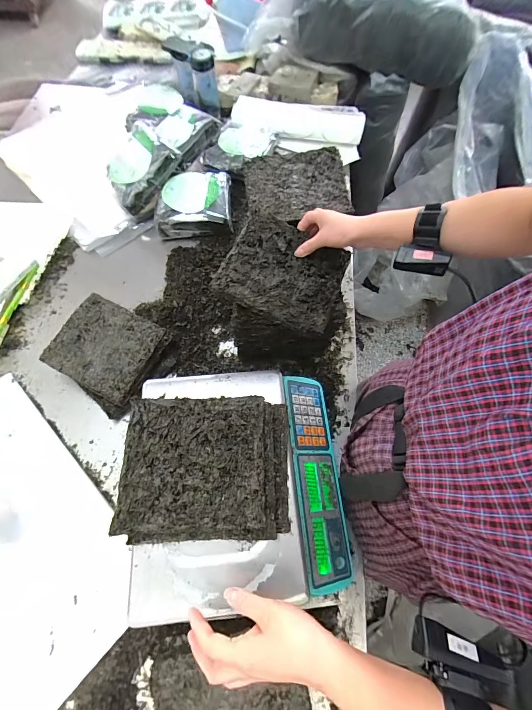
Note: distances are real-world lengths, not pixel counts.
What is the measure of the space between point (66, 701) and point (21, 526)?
0.287 metres

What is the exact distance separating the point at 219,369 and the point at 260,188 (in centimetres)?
39.0

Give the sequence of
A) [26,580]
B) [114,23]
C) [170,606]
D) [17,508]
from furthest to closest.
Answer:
[114,23], [17,508], [26,580], [170,606]

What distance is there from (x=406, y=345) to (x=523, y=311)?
4.779 feet

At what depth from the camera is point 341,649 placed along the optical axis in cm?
27.5

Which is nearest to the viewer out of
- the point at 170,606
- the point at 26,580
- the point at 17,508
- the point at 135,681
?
the point at 170,606

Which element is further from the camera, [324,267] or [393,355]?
[393,355]

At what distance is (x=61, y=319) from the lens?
0.782 m

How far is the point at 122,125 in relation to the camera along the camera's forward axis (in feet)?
3.435

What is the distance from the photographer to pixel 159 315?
2.520 feet

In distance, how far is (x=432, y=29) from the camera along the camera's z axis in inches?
42.04

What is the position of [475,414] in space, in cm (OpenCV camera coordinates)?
(17.2, 4.9, 25.7)

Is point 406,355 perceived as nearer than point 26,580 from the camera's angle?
No

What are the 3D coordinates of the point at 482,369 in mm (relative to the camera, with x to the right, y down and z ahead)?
(169, 12, 244)

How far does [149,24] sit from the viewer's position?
4.193ft

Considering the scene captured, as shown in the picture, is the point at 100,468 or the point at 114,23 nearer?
the point at 100,468

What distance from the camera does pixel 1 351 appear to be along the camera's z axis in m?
0.734

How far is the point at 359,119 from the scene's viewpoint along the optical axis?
108.8 centimetres

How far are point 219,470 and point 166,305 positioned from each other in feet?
1.545

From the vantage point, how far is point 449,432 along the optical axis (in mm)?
273

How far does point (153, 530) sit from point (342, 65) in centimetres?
153.8

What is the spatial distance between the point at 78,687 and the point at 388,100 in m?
1.878

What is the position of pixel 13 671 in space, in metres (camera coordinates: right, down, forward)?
(-0.404, 0.506, 0.500)
